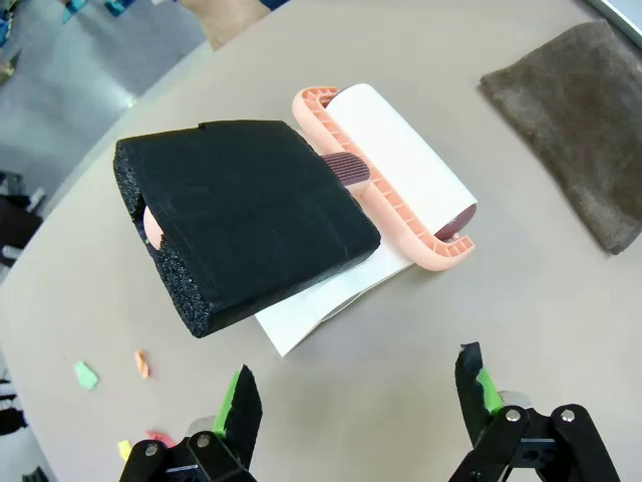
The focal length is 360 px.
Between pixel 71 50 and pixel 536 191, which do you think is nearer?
pixel 536 191

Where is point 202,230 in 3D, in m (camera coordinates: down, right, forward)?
(-0.005, -0.036, 0.107)

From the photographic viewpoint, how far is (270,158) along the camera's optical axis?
13.9 centimetres

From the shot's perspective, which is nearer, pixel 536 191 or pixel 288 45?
pixel 536 191

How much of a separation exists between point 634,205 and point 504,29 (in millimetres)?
184

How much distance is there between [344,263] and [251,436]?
7.0cm

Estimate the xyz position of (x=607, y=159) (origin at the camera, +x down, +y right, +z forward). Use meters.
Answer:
(-0.066, 0.217, 0.210)

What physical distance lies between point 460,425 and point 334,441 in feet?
0.283

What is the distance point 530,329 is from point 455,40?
236 millimetres

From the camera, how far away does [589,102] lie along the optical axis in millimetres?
218

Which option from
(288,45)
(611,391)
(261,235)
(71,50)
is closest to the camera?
(261,235)

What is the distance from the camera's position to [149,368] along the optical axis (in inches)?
10.15

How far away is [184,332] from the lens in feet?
0.843

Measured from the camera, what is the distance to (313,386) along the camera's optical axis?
0.234 metres

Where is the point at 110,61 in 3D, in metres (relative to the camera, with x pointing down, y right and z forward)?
(-0.906, -1.033, 1.418)

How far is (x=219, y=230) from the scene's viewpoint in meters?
0.110

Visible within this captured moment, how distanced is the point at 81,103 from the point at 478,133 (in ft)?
5.976

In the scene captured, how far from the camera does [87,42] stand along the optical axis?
1.494m

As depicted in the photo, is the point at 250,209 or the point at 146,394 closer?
the point at 250,209

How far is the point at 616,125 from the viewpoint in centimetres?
21.0

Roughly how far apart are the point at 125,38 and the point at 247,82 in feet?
5.651

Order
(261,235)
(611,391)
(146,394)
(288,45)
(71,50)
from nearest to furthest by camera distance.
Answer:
1. (261,235)
2. (611,391)
3. (146,394)
4. (288,45)
5. (71,50)

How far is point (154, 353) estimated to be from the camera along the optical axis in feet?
0.850
